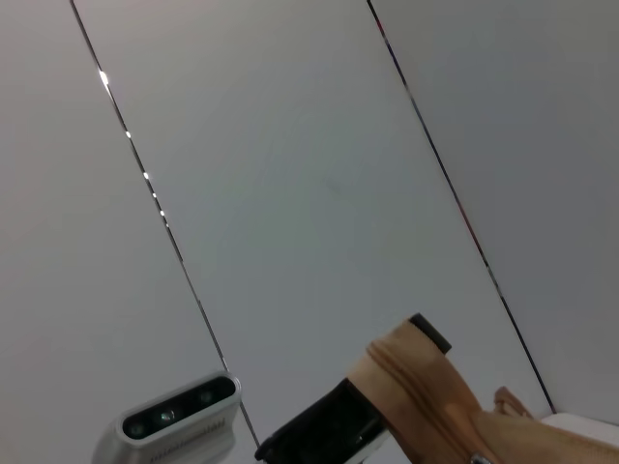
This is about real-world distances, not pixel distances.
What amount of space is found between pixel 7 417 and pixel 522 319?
2.272ft

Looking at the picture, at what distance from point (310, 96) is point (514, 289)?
15.68 inches

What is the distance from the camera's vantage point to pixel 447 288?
0.84 metres

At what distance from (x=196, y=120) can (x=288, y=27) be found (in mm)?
192

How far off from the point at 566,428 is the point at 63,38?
2.800 ft

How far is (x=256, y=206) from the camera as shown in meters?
0.81

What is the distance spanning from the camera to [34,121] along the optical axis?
0.78 m

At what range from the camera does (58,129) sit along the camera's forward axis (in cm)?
78.0

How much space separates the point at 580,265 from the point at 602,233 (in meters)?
0.06

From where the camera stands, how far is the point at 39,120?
0.78 meters

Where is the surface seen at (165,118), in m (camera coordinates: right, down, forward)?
(-0.206, -0.158, 0.806)

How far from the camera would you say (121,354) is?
0.76m

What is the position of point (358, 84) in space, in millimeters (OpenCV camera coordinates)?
(61, -217, 856)

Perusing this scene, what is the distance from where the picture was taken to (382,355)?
0.661 ft

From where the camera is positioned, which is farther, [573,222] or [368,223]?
[368,223]

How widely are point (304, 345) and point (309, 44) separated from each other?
0.43 metres

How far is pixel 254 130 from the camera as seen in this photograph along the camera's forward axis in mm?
825

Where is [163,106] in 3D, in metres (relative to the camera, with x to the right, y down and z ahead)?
(-0.209, -0.174, 0.808)

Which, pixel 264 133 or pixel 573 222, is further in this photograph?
pixel 264 133

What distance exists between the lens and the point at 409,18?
2.686ft
